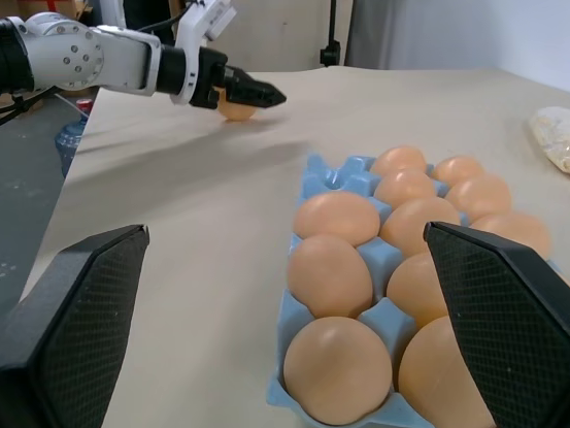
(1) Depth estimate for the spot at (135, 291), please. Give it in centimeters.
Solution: 9.2 centimetres, roughly.
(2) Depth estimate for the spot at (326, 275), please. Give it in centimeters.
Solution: 19.9 centimetres, roughly.
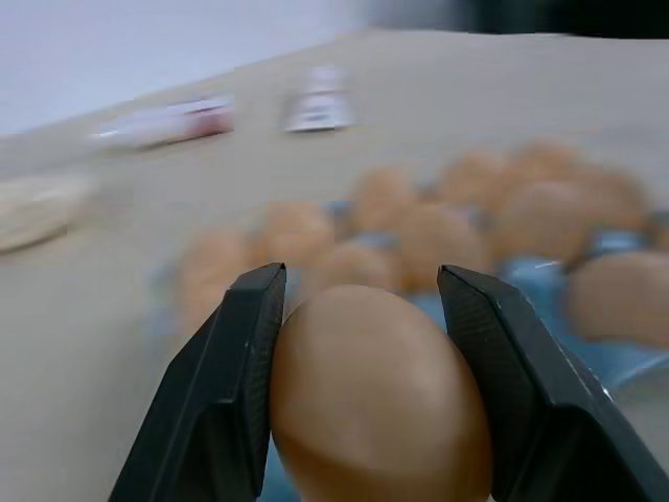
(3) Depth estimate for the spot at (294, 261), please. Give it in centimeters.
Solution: 18.8 centimetres, roughly.
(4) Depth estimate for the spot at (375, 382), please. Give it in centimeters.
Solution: 6.7 centimetres, roughly.
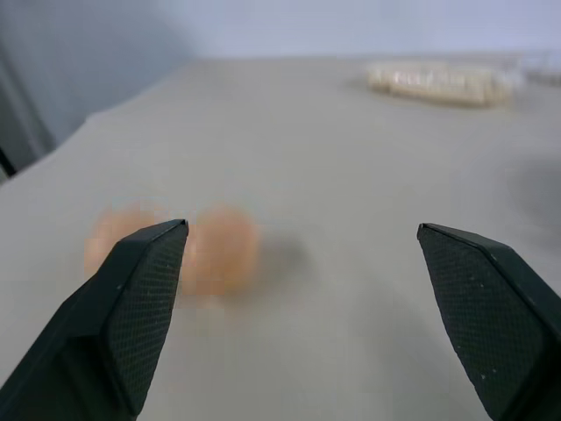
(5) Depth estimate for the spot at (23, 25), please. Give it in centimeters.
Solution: 86.5 centimetres, roughly.
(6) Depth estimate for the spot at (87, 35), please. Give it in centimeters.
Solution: 84.4 centimetres, roughly.
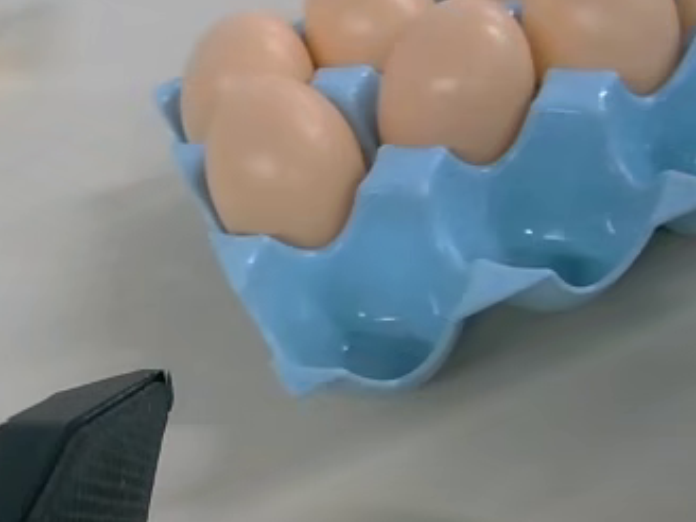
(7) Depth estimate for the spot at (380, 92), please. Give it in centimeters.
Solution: 20.4 centimetres, roughly.
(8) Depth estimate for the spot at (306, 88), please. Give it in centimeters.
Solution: 20.0 centimetres, roughly.
